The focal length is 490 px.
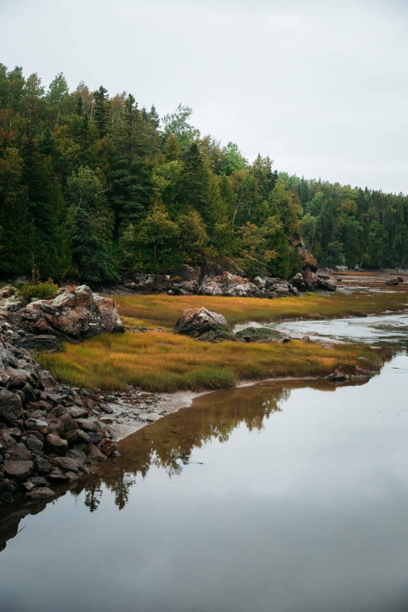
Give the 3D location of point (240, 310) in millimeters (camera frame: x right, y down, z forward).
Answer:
(3626, 431, 48875)

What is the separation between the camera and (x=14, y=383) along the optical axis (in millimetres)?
12805

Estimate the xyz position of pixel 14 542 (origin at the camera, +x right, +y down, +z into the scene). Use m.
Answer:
(-3.42, 4.26, 8.86)

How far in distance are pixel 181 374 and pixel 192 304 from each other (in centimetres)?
3147

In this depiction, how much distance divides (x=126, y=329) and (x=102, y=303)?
4.19 m

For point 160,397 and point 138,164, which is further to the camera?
point 138,164

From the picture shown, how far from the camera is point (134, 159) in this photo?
246 ft

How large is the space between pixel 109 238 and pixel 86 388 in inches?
2316

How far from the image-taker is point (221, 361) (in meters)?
23.1

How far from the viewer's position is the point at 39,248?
177ft

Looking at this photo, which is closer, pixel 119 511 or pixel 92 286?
pixel 119 511

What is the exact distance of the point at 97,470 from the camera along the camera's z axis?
11.7m

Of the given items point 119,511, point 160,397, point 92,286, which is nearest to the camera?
point 119,511

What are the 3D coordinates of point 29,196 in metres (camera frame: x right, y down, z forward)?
(-19.79, -12.49, 55.84)

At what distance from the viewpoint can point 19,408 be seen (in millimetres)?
11789

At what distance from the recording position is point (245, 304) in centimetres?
5466

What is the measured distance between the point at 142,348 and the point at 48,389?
9.89 m

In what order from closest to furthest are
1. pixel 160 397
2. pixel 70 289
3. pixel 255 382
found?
pixel 160 397
pixel 255 382
pixel 70 289

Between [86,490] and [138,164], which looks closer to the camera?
[86,490]

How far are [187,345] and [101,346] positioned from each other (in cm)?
476

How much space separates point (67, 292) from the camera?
25562mm

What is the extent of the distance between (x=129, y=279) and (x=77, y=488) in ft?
200

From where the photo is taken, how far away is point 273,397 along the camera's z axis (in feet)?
63.2
